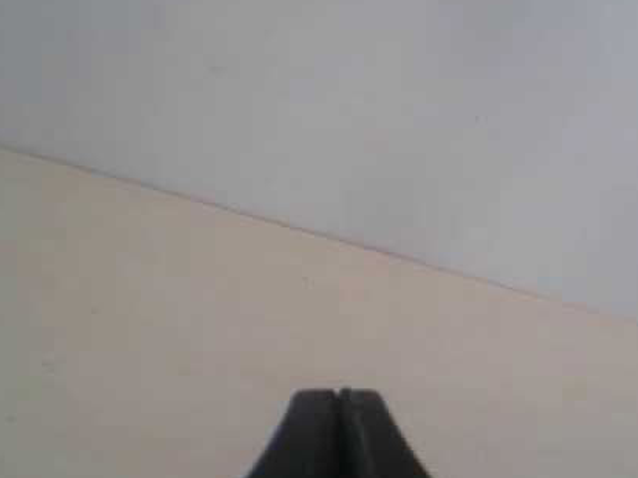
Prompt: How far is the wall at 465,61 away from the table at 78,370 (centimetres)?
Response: Approximately 40 cm.

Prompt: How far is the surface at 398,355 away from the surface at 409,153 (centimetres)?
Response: Approximately 19 cm.

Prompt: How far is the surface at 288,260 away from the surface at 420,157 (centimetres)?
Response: Approximately 16 cm.

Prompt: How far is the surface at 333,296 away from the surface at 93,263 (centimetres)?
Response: Approximately 20 cm.

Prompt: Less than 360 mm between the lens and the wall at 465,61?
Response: Nope.

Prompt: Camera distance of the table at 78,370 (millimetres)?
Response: The depth is 467 mm.

